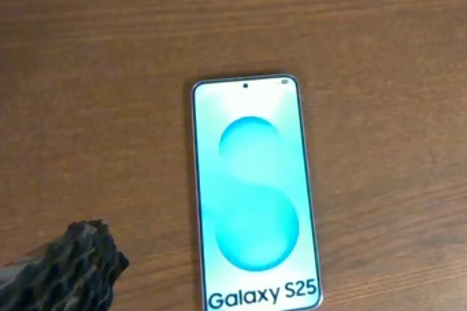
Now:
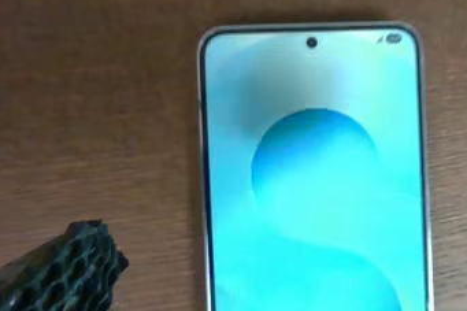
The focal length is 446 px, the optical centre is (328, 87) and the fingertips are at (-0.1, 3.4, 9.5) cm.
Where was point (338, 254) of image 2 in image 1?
[263, 188]
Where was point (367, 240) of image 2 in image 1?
[278, 180]
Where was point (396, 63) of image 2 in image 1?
[286, 93]
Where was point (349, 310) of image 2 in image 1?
[270, 217]
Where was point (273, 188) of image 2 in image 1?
[230, 156]
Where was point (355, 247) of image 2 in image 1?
[272, 184]
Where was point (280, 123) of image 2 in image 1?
[232, 124]
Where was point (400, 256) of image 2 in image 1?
[294, 188]
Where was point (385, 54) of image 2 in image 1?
[281, 89]
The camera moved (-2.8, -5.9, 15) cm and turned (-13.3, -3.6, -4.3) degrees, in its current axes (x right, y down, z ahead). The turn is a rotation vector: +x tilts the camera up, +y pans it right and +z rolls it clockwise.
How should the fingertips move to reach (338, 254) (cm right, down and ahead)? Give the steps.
Match in image 1: (263, 188)
Lens distortion: small
With the camera's turn undone = (263, 188) rotated by (13.3, 3.6, 4.3) degrees = (289, 79)
Parallax in y = 79 - 254 = -175 px
Pixels from centre = 79 - 87 = -8 px
Depth = (focal length * move down - pixels from centre * move ahead) / parallax = (446 * (-5.9) - (-8) * 15) / (-175) = (-2631.4 - (-120)) / (-175) = -2511.4 / (-175) = 14.4 cm
Right of the camera = (x - centre x) * depth / focal length = (338 - 328) * 14.4 / 446 = 0.3 cm
Down from the camera = (y - centre y) * depth / focal length = (254 - 87) * 14.4 / 446 = 5.4 cm
Offset = (right, down, depth) - fingertips = (0.3, 5.4, 14.4) - (-0.1, 3.4, 9.5) = (0.4, 2.0, 4.9) cm
Would closing now pinch that exact spot? no
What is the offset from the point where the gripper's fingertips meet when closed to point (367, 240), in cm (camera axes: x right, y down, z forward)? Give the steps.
Match in image 1: (278, 180)
Lens distortion: small
With the camera's turn undone = (278, 180) rotated by (13.3, 3.6, 4.3) degrees = (304, 72)
Parallax in y = 72 - 240 = -168 px
Pixels from centre = 72 - 87 = -15 px
Depth = (focal length * move down - pixels from centre * move ahead) / parallax = (446 * (-5.9) - (-15) * 15) / (-168) = (-2631.4 - (-225)) / (-168) = -2406.4 / (-168) = 14.3 cm
Right of the camera = (x - centre x) * depth / focal length = (367 - 328) * 14.3 / 446 = 1.3 cm
Down from the camera = (y - centre y) * depth / focal length = (240 - 87) * 14.3 / 446 = 4.9 cm
Offset = (right, down, depth) - fingertips = (1.3, 4.9, 14.3) - (-0.1, 3.4, 9.5) = (1.4, 1.5, 4.8) cm
Would closing now pinch that exact spot? no
